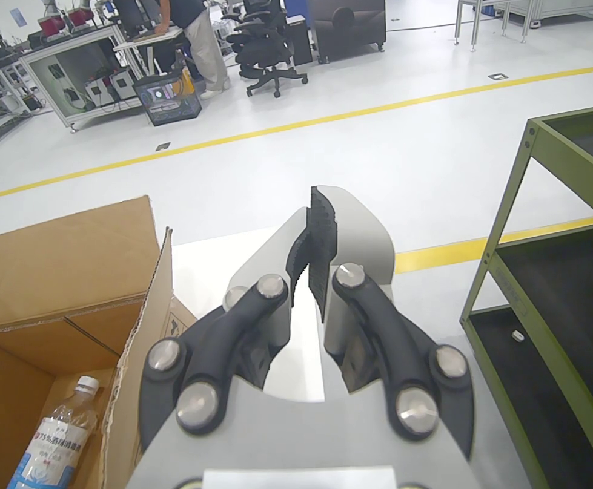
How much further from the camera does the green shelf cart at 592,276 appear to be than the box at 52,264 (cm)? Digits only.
19
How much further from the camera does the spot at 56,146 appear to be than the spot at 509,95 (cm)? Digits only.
121
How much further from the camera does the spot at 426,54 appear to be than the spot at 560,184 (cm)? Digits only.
129
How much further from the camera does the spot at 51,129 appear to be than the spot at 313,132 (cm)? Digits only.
141
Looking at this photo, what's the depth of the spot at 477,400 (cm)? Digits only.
85
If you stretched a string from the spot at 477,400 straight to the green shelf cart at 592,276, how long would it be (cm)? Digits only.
49
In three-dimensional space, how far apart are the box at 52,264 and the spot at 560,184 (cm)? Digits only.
185
